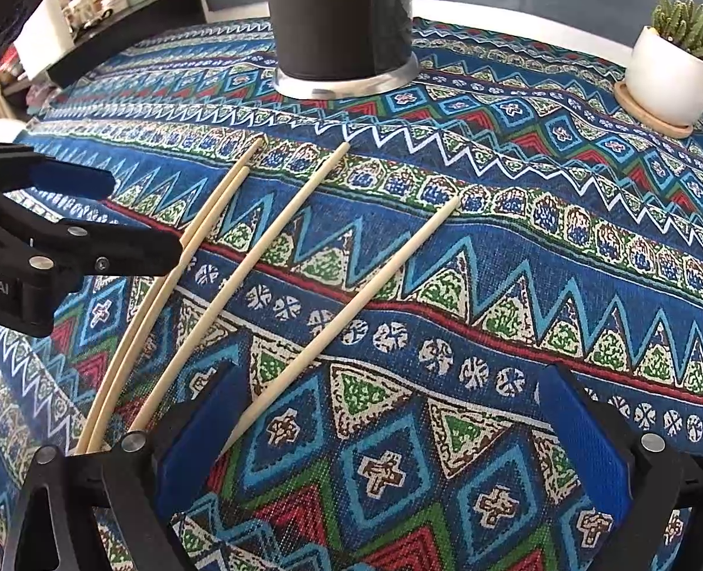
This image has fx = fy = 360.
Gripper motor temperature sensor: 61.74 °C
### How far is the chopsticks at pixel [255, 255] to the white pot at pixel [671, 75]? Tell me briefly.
I'd say 0.31 metres.

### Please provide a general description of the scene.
Several slender, light-coloured wooden sticks lie on a surface covered by a blue cloth with geometric patterns. A dark container with a silver-coloured base and a small potted plant stand towards the back. Black gripper parts with blue pads are visible in the foreground and at the left.

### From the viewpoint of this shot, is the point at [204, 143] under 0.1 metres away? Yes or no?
No

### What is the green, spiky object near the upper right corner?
A succulent-like plant

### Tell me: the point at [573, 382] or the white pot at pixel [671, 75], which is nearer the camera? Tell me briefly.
That's the point at [573, 382].

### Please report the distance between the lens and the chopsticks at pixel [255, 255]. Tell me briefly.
Approximately 0.15 metres.

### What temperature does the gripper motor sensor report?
61.74 °C

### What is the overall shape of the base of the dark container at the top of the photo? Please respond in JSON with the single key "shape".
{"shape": "round"}

